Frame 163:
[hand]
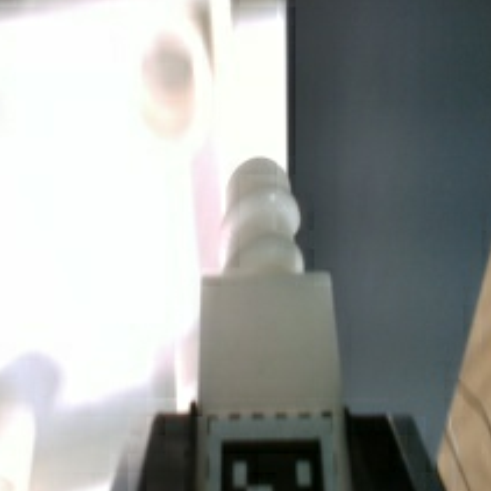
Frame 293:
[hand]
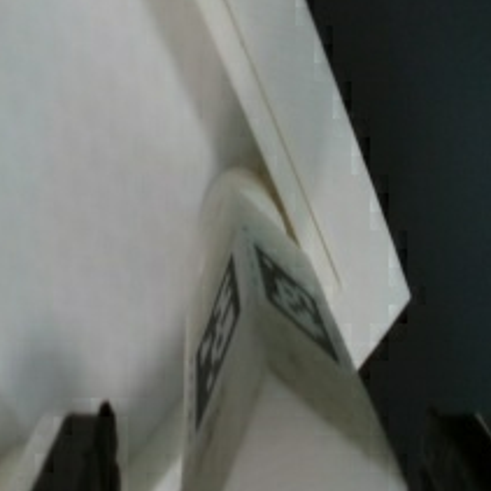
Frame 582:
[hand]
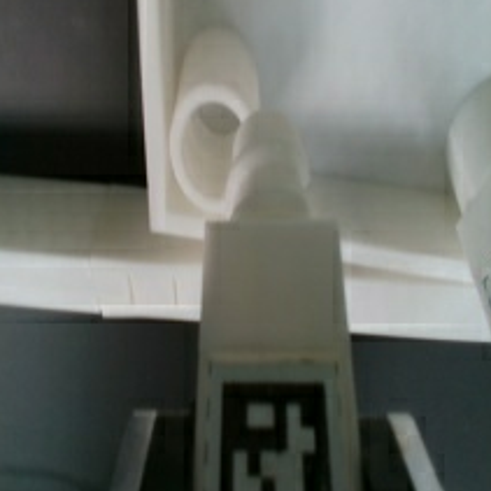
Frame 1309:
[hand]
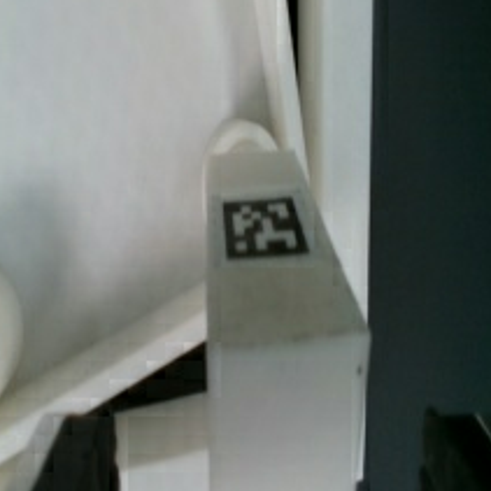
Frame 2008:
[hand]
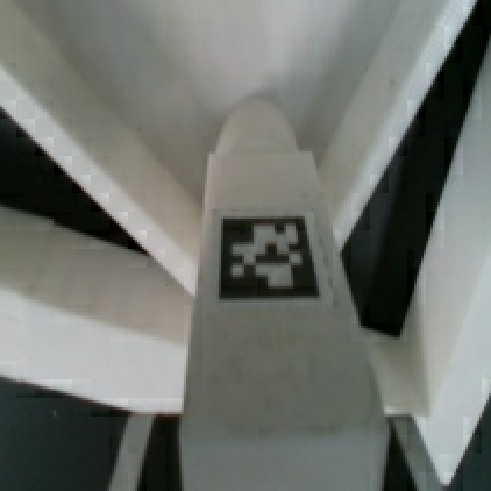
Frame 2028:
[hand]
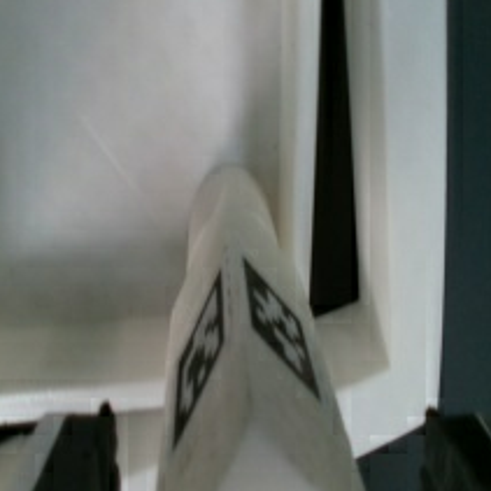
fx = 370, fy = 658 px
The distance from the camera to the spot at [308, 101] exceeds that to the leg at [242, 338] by 0.045 m.
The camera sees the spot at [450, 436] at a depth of 0.076 m.
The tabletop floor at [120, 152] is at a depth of 0.135 m.
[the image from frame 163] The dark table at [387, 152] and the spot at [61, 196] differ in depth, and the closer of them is the spot at [61, 196].
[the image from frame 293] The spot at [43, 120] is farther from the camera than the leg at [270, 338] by 0.074 m.
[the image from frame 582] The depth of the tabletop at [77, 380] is 0.245 m.
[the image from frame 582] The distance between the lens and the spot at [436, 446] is 0.261 m.
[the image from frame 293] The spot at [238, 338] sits 0.074 m from the camera.
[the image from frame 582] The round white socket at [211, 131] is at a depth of 0.157 m.
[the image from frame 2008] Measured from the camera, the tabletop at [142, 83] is 0.132 m away.
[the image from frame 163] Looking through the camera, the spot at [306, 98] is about 0.182 m away.
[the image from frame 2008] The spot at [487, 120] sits 0.130 m from the camera.
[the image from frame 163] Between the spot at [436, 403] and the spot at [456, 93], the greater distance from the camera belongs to the spot at [436, 403].
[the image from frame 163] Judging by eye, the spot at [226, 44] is 0.163 m from the camera.
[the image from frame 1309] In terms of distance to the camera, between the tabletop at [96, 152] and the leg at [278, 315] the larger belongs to the tabletop.
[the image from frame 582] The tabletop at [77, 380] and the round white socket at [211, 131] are 0.153 m apart.
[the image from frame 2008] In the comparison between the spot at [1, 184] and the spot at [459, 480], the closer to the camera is the spot at [1, 184].
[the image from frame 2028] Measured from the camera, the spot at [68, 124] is 0.131 m away.
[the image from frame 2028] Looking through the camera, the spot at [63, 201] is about 0.137 m away.
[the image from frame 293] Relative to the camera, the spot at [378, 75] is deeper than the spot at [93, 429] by 0.080 m.
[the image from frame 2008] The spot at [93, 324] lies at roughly 0.128 m from the camera.
